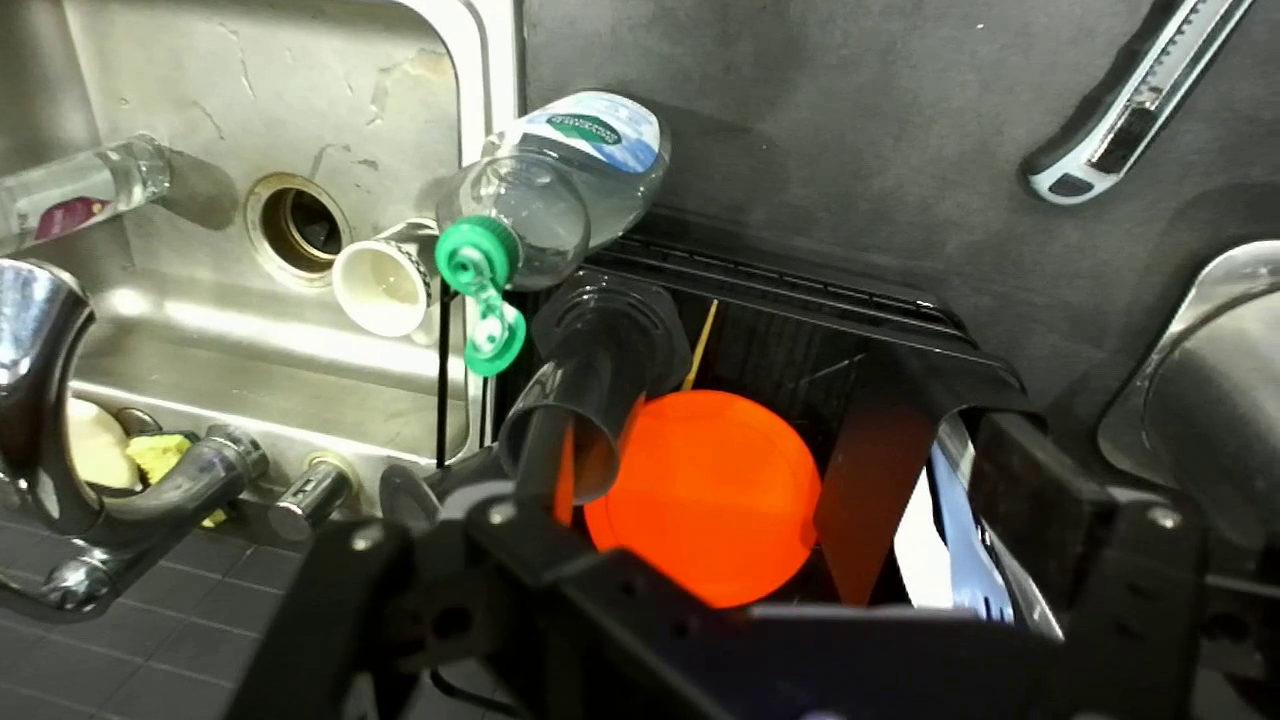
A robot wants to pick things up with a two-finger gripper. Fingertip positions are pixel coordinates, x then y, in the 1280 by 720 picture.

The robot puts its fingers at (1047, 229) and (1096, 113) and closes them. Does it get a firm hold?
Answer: No

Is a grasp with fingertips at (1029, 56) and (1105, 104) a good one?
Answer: No

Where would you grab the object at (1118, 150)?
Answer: [[1076, 108], [1156, 168]]

